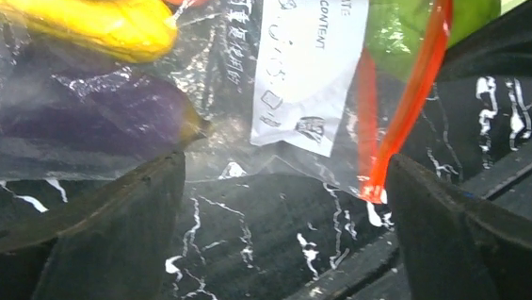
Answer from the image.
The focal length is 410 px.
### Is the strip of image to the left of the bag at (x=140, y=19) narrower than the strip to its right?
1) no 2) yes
2) yes

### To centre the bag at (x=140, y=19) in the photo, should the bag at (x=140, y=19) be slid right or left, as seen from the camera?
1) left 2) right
2) right

